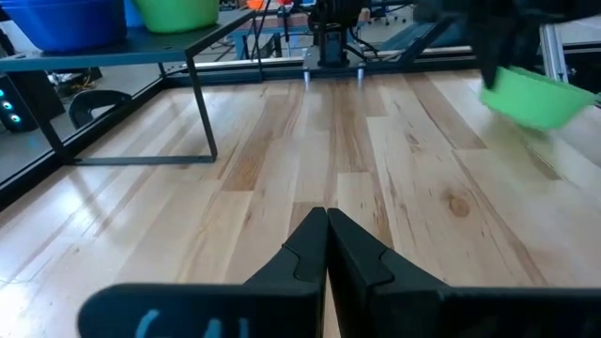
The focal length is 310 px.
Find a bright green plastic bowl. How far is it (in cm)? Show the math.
Position in the image: (170, 15)
Endpoints: (142, 16), (217, 16)
Size in pixels = 217 - 142 = 75 px
Actual size: about 9.1 cm
Distance from the camera = focal length * actual size / size in pixels = 310 * 9.1 / 75 = 37.6 cm
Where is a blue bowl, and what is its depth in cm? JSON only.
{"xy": [71, 26], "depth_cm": 31.8}
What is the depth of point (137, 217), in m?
0.30
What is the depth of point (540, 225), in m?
0.25
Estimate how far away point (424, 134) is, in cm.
39.5
